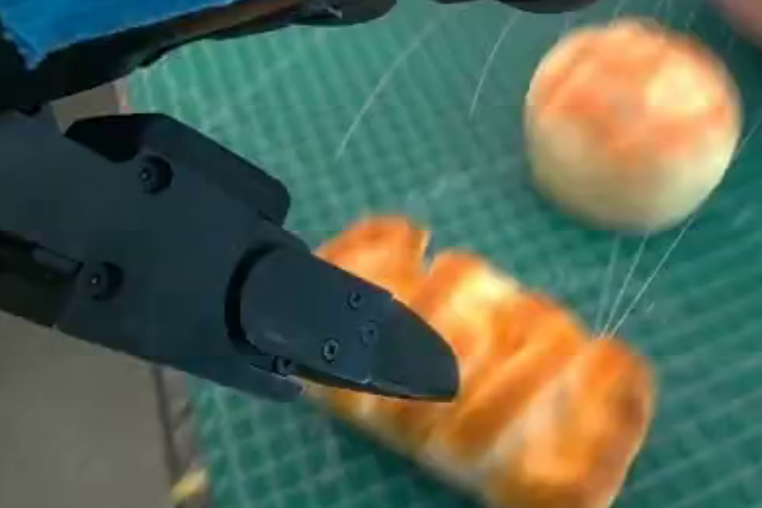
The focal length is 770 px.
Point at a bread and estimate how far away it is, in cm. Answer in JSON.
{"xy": [540, 432], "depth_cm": 20.5}
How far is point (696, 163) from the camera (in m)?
0.258
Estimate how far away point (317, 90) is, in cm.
32.8
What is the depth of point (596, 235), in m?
0.284
